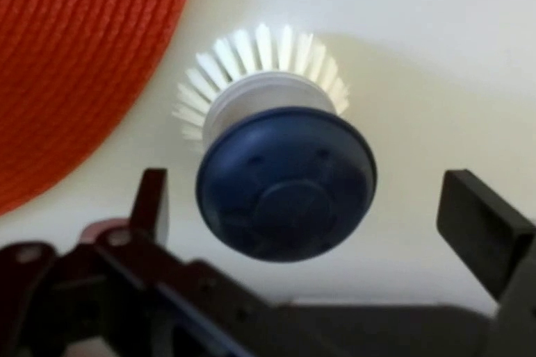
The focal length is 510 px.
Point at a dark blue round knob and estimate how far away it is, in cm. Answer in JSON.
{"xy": [285, 186], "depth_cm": 15.0}
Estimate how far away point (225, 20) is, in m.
0.205
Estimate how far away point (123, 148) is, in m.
0.231
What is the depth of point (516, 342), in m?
0.075
